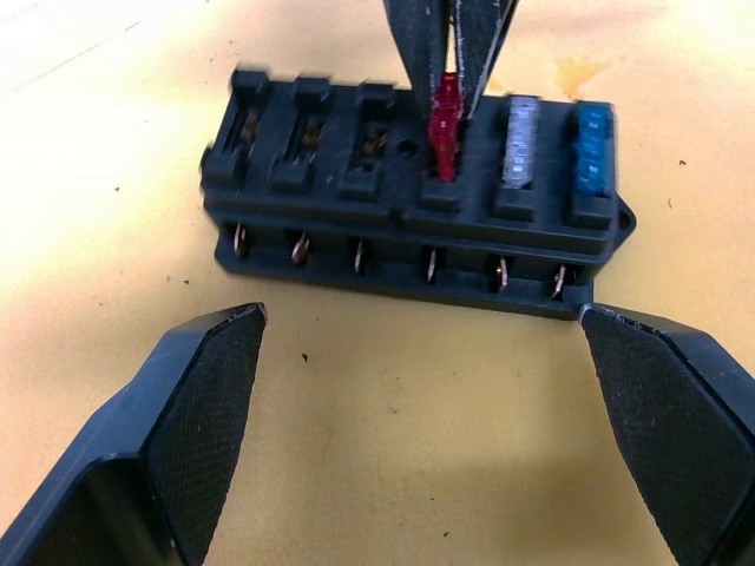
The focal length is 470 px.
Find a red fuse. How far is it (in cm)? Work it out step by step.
Location: (446, 114)
Endpoints: (438, 176), (452, 74)
Size in pixels = sqrt((452 - 438)^2 + (176 - 74)^2) = 103 px
True size ≈ 2.2 cm
Distance = focal length * true size / size in pixels = 470 * 2.2 / 103 = 10.0 cm
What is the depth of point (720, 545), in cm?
6.1
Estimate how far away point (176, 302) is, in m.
0.124
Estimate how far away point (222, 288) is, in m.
0.125
